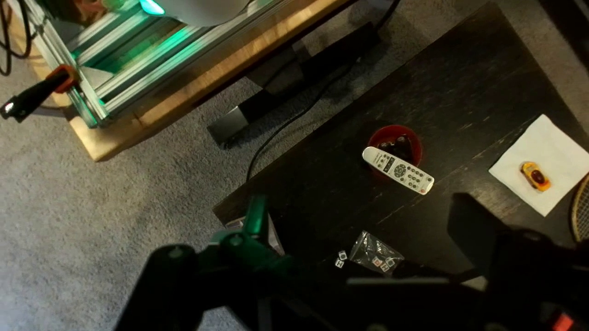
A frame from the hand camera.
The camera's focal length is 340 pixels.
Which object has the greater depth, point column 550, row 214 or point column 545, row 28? point column 545, row 28
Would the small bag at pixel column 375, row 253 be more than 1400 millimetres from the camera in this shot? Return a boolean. false
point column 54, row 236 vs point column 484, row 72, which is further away point column 54, row 236
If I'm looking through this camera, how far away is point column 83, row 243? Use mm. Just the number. 1345
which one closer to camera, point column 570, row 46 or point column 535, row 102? point column 535, row 102
